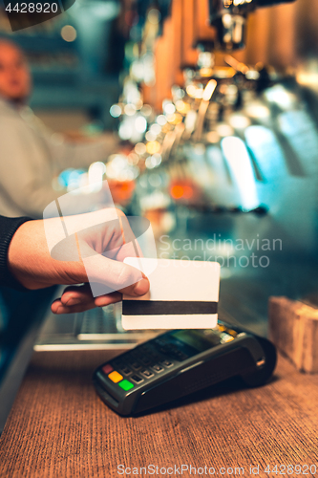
Query: Quick check: how far is the white credit card seen at <174, 295> from the card payment terminal seen at <181, 366> in centimetres? Reply in plain English.
Result: The white credit card seen at <174, 295> and the card payment terminal seen at <181, 366> sit about 7.2 centimetres from each other.
Query: Does a 20 centimetres opening suffice to grasp the white credit card across its width?
Result: yes
Query: Depth estimate for the white credit card, please. Use centimetres. Reply in plain English.
Result: The estimated depth of the white credit card from the camera is 44.1 centimetres.
